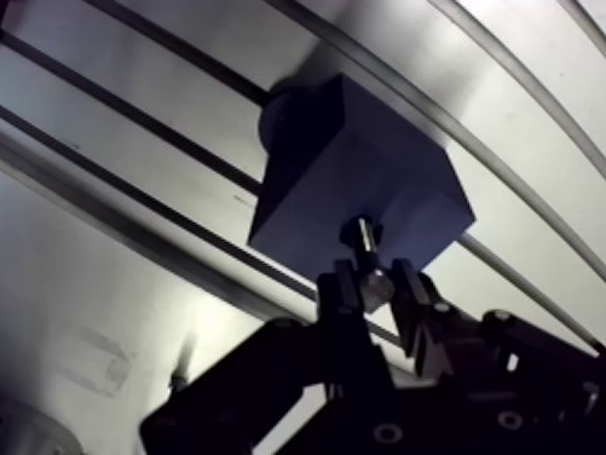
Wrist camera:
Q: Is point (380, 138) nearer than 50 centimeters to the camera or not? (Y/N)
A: Y.
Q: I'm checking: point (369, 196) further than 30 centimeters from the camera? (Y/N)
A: N.
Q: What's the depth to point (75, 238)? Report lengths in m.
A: Roughly 0.290 meters.
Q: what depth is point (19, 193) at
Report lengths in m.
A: Roughly 0.270 meters.
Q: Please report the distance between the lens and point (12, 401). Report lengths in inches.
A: Roughly 17.2 inches.
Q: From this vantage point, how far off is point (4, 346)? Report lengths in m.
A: Roughly 0.375 meters.
